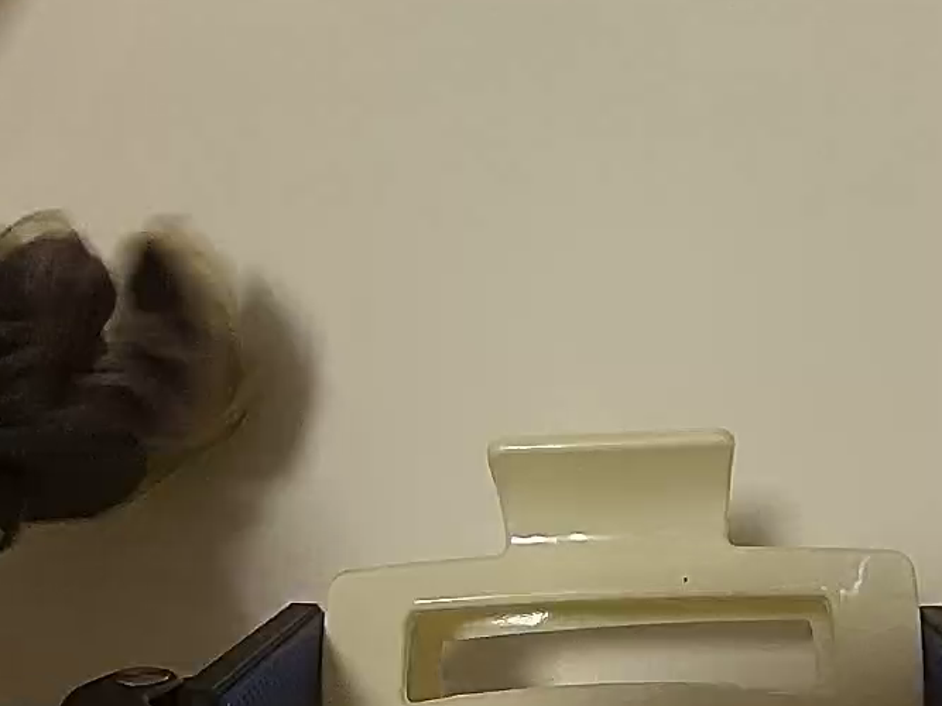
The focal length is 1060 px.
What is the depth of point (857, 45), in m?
0.225
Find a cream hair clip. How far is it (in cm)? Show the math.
Position in the image: (622, 637)
Endpoints: (330, 620), (917, 588)
Span in the image = √((917 - 330)² + (620 - 588)²) = 588 px
Real span ≈ 7.6 cm
Distance = focal length · real span / span in the image = 1060 · 7.6 / 588 = 13.7 cm
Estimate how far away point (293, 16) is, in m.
0.243
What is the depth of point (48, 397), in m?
0.184
